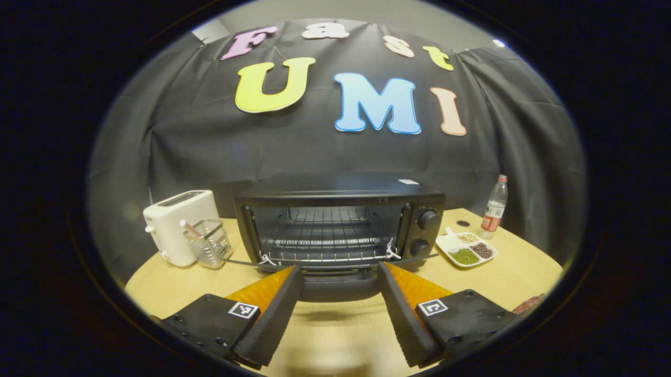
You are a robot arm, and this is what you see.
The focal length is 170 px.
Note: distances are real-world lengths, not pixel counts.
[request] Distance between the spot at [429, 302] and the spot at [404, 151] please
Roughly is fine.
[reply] 0.67 metres
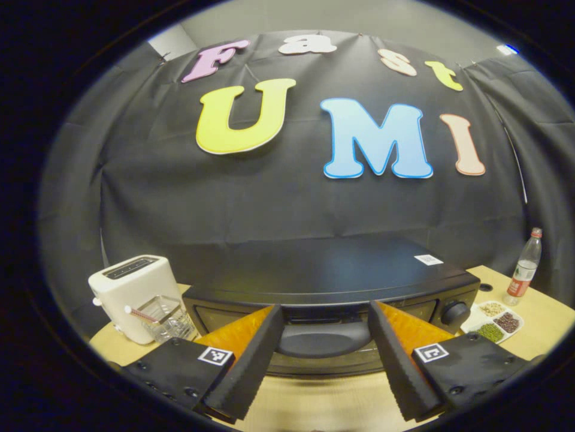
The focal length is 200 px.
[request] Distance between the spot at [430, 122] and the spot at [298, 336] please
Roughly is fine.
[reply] 0.82 metres
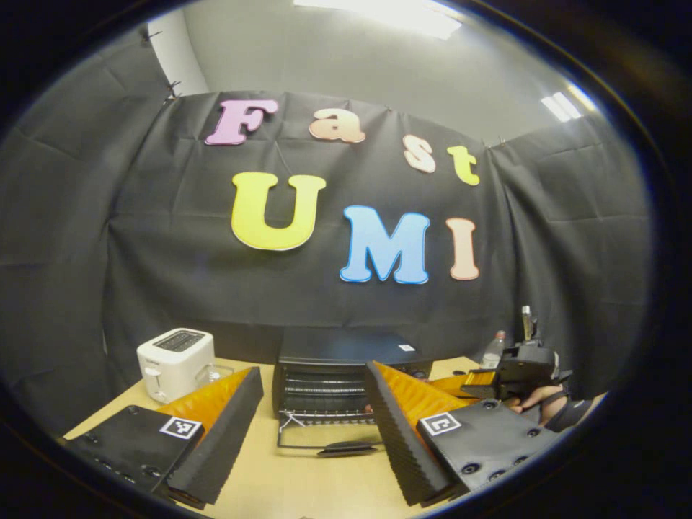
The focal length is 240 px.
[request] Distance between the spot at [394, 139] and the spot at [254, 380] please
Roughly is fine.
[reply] 1.25 metres
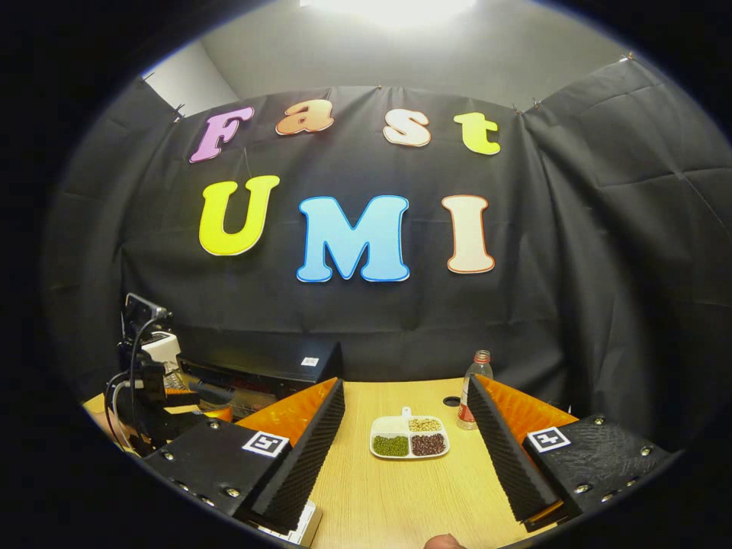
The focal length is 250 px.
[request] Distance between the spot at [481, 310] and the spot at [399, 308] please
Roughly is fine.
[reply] 0.27 metres
